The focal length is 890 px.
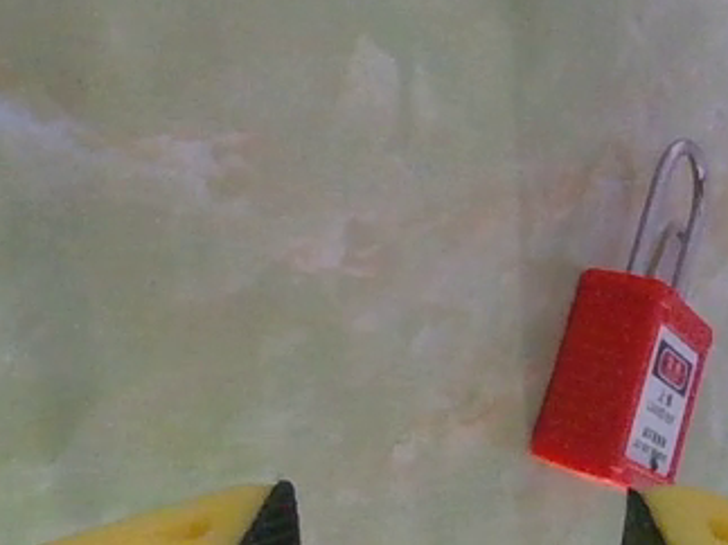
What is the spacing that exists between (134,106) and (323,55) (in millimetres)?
34

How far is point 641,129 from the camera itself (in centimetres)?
21.7

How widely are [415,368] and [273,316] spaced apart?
0.123 ft

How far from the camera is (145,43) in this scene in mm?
113

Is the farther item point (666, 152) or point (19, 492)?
point (666, 152)

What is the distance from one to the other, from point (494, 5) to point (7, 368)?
0.106 meters

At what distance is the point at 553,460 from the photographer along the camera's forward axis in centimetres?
19.3

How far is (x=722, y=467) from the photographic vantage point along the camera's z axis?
0.296m

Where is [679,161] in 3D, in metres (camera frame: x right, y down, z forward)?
(0.087, -0.031, 0.235)

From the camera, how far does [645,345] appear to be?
0.190 metres

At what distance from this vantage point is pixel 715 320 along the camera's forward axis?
0.272m

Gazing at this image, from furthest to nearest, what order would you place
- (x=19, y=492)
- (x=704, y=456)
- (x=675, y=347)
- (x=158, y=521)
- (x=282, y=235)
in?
1. (x=704, y=456)
2. (x=675, y=347)
3. (x=282, y=235)
4. (x=19, y=492)
5. (x=158, y=521)

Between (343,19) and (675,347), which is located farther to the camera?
(675,347)

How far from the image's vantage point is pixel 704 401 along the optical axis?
275 millimetres

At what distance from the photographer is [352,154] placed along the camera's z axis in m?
0.143

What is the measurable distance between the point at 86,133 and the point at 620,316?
12.7 centimetres

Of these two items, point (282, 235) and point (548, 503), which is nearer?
point (282, 235)

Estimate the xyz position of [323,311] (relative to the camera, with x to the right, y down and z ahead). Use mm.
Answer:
(-6, 6, 144)

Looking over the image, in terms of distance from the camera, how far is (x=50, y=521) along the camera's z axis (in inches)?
4.51

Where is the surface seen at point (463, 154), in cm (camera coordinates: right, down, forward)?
(1.9, -2.2, 16.4)

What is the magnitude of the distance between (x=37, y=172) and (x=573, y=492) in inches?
6.17

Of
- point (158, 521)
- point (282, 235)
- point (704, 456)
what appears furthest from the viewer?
point (704, 456)

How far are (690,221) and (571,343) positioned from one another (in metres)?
0.073
